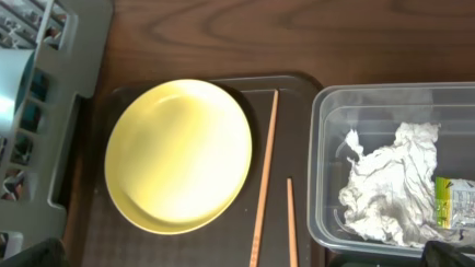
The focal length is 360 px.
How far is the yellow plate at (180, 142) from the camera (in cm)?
44.1
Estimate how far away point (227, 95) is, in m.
0.42
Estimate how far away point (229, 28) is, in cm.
46.9
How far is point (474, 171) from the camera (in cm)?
34.0
